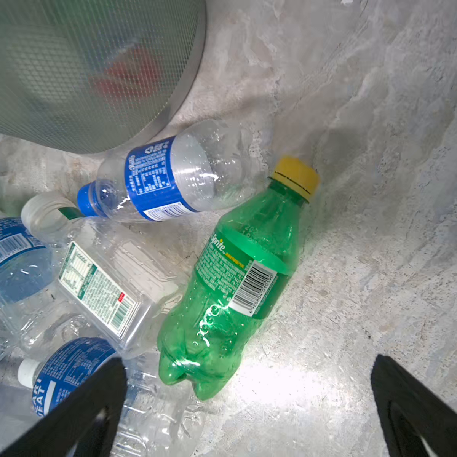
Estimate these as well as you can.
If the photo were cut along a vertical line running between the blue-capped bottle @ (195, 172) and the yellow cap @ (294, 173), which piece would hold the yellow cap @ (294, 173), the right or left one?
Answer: Right
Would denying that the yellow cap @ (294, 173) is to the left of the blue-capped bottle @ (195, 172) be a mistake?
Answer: No
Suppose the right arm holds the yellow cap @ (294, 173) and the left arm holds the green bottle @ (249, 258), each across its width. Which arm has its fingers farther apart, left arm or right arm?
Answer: Left arm
